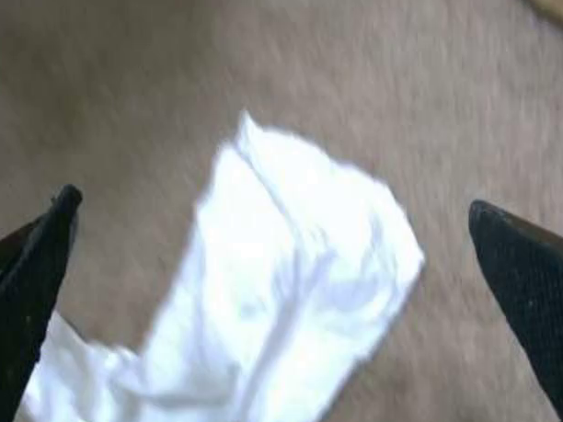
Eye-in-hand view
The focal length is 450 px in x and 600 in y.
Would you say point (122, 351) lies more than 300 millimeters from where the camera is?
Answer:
nope
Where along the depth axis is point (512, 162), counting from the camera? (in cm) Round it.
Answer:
24
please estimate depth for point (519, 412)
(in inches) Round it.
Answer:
8
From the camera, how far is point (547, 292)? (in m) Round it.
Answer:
0.10
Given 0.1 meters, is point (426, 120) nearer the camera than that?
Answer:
nope
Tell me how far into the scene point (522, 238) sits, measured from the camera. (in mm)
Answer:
103
